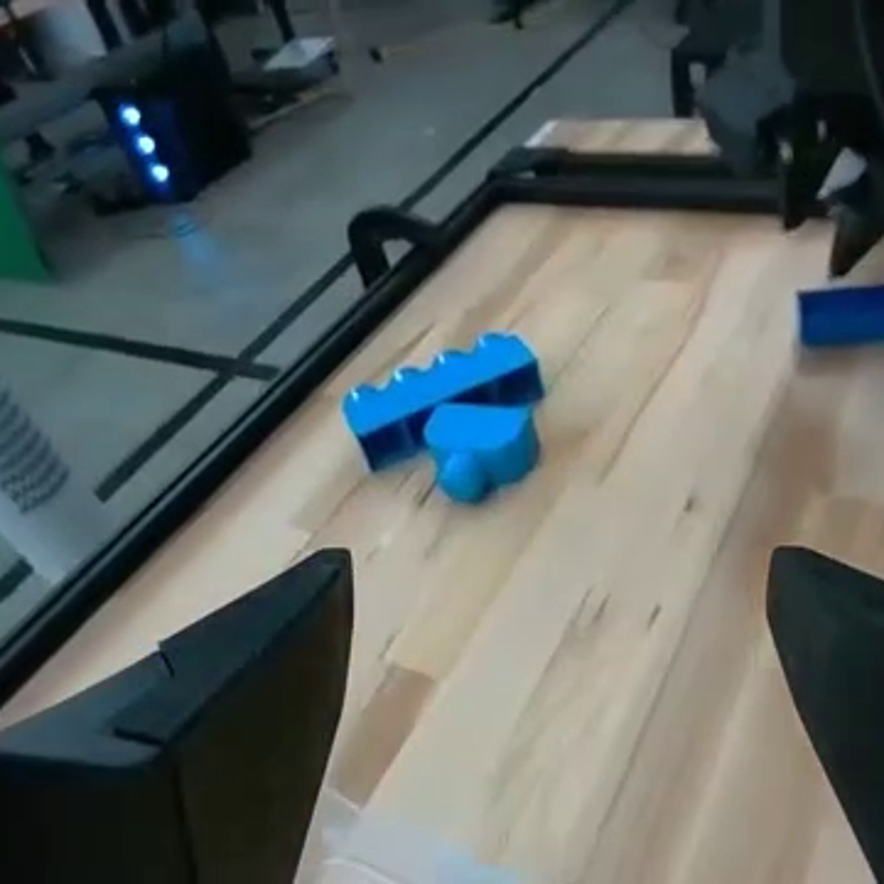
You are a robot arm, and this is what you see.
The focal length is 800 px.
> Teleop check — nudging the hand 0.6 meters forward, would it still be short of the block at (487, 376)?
no
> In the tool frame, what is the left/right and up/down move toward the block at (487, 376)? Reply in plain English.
To line the gripper up with the block at (487, 376) in its own frame, it should move 0.01 meters to the left and 0.08 meters down.
